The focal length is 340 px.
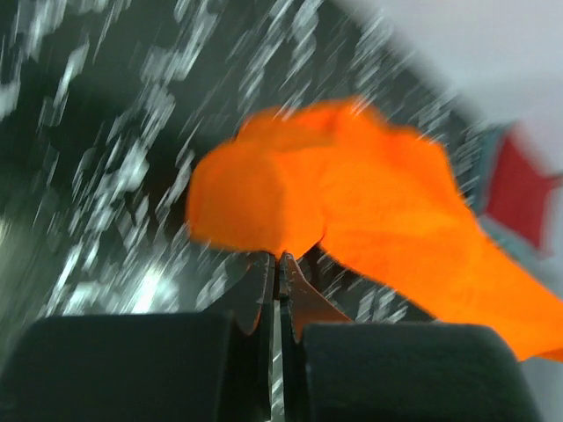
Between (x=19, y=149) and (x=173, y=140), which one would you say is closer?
(x=19, y=149)

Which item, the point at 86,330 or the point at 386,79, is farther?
the point at 386,79

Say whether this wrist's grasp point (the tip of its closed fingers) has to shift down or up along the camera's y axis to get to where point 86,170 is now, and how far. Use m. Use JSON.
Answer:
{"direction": "up", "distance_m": 0.066}

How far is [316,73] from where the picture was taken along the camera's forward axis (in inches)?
21.24

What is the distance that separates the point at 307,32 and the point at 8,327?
53.7 cm

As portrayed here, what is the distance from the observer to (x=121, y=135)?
0.379m

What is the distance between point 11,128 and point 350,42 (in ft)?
1.658

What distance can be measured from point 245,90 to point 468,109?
530mm

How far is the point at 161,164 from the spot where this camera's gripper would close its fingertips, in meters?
0.298

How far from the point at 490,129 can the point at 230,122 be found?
635 millimetres

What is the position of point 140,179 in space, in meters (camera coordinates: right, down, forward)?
(-0.161, -0.039, 0.387)

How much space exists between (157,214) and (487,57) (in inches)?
23.96

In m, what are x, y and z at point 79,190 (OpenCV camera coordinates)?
(-0.212, -0.025, 0.354)

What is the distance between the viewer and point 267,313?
3.21 inches

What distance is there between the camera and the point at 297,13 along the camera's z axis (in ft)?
1.729

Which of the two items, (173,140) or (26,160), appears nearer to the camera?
(26,160)

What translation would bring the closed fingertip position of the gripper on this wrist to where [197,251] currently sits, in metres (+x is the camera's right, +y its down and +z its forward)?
(-0.102, 0.026, 0.269)

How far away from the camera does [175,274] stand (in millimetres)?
402

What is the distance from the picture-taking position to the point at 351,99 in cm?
57.9

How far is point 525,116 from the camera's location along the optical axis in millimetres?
706

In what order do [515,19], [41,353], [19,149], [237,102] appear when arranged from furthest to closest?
1. [515,19]
2. [237,102]
3. [19,149]
4. [41,353]

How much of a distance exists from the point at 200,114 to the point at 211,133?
0.026m

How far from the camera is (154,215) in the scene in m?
0.393

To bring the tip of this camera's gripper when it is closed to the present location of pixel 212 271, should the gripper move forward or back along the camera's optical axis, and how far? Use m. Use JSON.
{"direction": "forward", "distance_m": 0.278}

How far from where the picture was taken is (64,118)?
35.0cm

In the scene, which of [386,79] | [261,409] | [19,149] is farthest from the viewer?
[386,79]

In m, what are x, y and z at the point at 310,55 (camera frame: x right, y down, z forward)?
(0.043, -0.248, 0.535)
